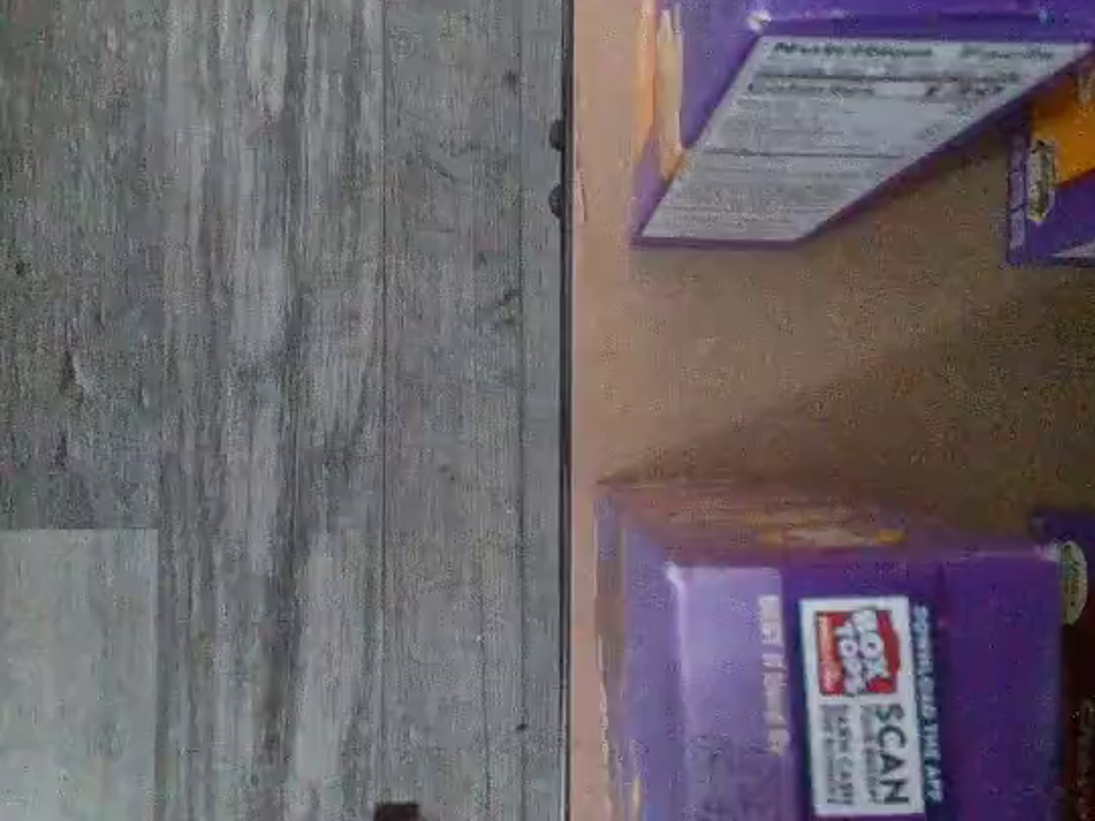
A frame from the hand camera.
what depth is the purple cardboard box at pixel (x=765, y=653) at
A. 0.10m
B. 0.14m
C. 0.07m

B

